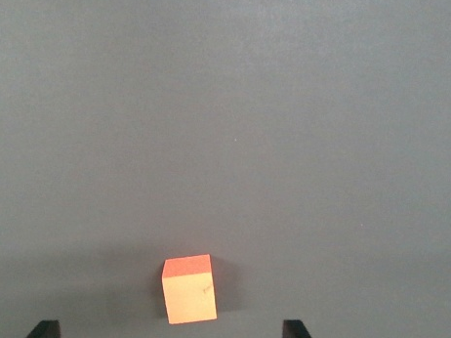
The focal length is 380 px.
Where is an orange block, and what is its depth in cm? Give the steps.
Pixel: (190, 288)
Edge pixels: (184, 257), (192, 321)
Size in the image = √((192 - 184)² + (321 - 257)²) = 64 px
Physical size ≈ 8.2 cm
Depth = focal length × physical size / size in the image = 380 × 8.2 / 64 = 48.7 cm
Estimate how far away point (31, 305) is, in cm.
53.4
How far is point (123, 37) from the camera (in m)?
0.456
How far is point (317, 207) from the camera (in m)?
0.496
